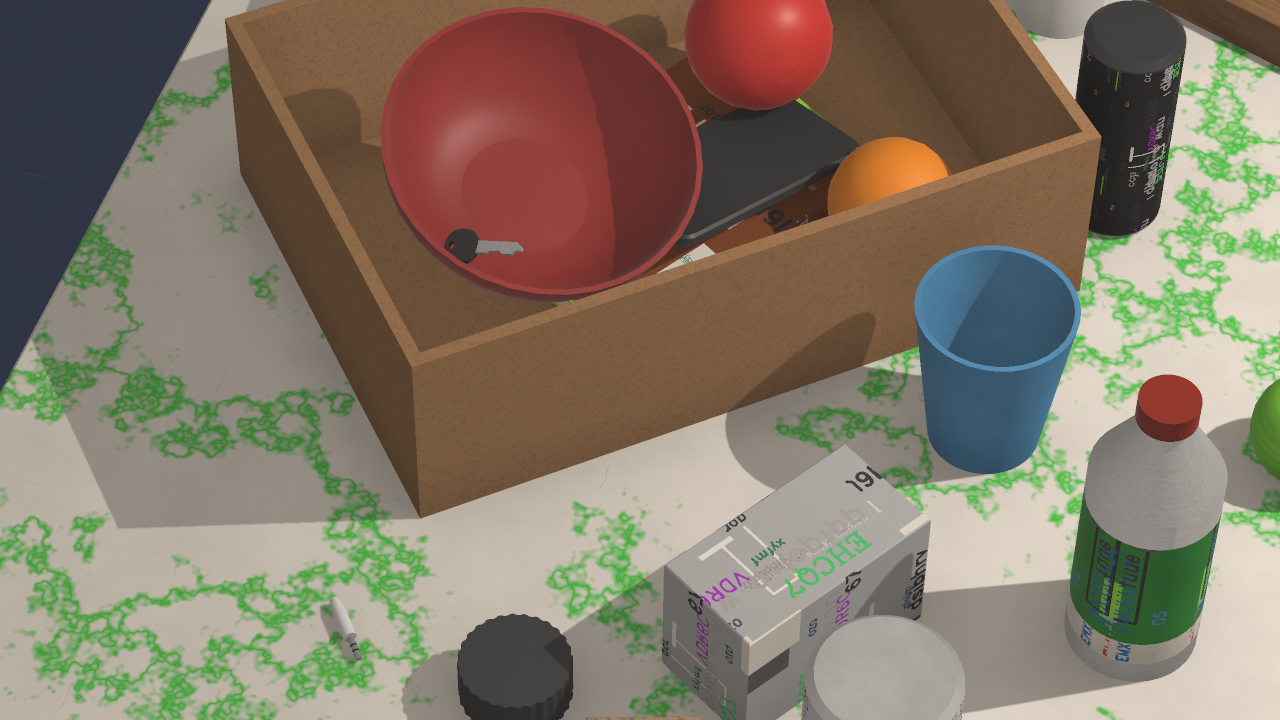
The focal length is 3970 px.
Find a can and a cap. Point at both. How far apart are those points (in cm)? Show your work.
Can: pixel (1130, 108), depth ≈ 206.5 cm
Cap: pixel (515, 670), depth ≈ 192.8 cm
Difference across the image ≈ 42.3 cm
Depth difference = 206.5 - 192.8 = 13.7 cm
Straight-line distance = √(difference across the image² + depth difference²) = √(42.3² + 13.7²) = 44.5 cm
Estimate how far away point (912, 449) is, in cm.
205.0
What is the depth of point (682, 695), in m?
1.950
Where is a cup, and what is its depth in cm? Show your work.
Location: (995, 330)
Edge pixels: (991, 246), (1013, 468)
Apparent size = √((1013 - 991)² + (468 - 246)²) = 223 px
True size ≈ 11.6 cm
Depth = focal length × true size / apparent size = 3970 × 11.6 / 223 = 206.5 cm
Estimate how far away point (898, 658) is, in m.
1.830
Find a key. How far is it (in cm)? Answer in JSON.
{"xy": [476, 246], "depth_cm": 201.7}
